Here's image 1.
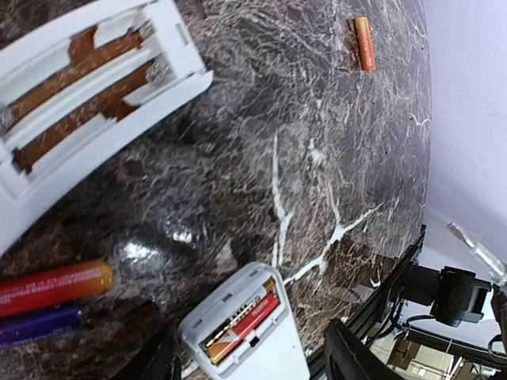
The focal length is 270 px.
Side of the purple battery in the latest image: left.
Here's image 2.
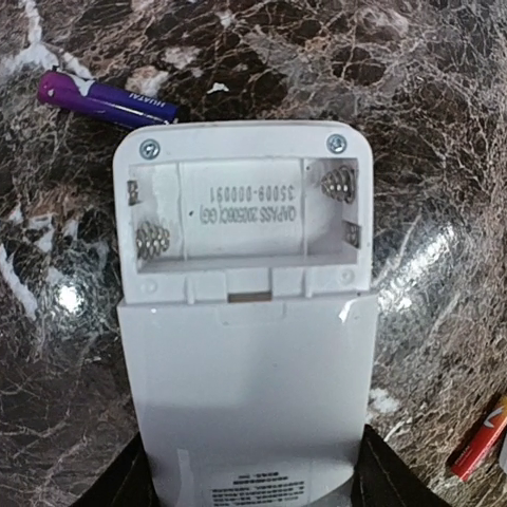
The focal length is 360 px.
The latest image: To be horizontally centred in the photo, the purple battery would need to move right.
